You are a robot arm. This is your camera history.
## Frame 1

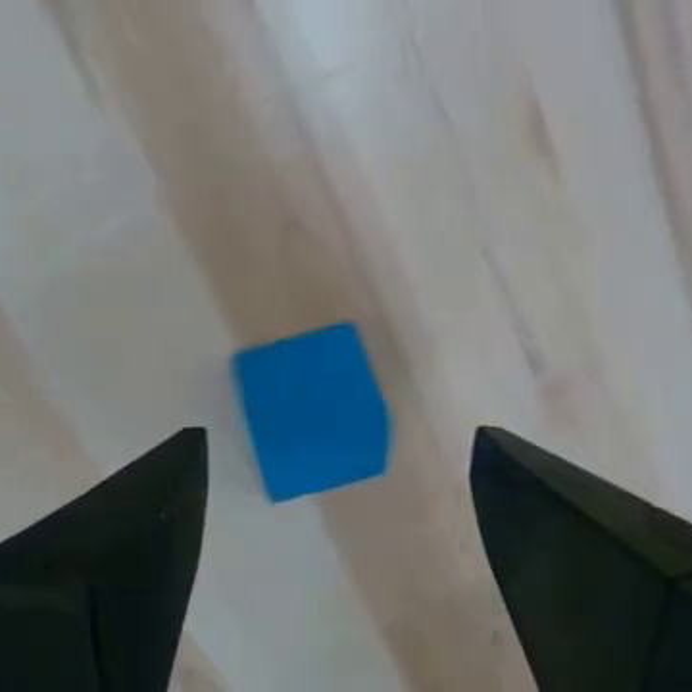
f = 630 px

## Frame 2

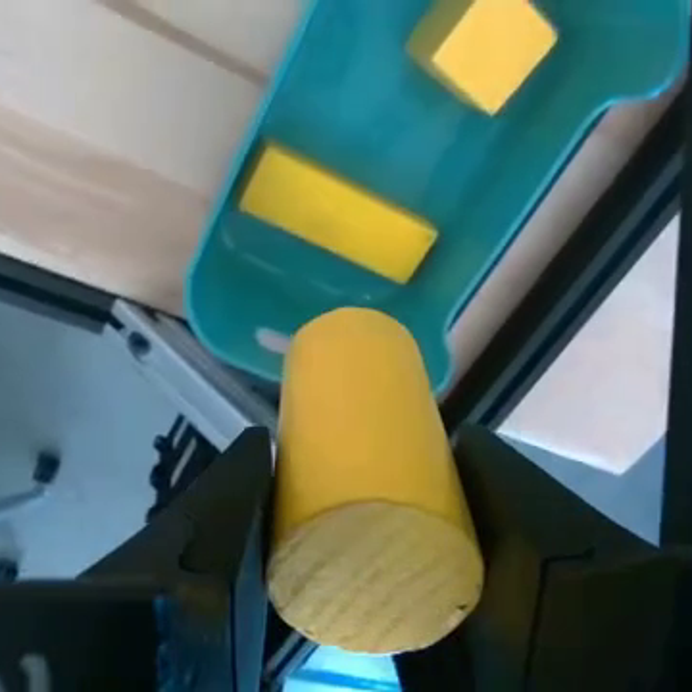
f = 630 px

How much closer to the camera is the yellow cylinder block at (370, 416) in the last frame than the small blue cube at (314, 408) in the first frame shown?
5.3 centimeters
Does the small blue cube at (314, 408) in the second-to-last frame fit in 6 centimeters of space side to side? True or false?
true
